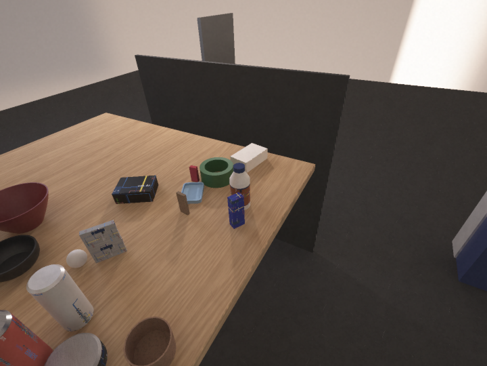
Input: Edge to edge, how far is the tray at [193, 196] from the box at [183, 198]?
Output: roughly 2.5 cm
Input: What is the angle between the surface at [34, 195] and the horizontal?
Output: roughly 61°
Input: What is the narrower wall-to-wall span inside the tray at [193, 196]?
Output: roughly 5.7 cm
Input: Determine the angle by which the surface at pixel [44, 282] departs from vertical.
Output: roughly 90°
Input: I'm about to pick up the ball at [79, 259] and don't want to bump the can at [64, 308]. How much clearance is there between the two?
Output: roughly 8.9 cm
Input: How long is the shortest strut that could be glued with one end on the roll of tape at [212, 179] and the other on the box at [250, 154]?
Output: roughly 2.4 cm
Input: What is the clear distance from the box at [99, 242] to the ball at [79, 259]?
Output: roughly 1.2 cm
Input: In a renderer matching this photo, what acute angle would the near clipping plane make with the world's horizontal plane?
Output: roughly 53°
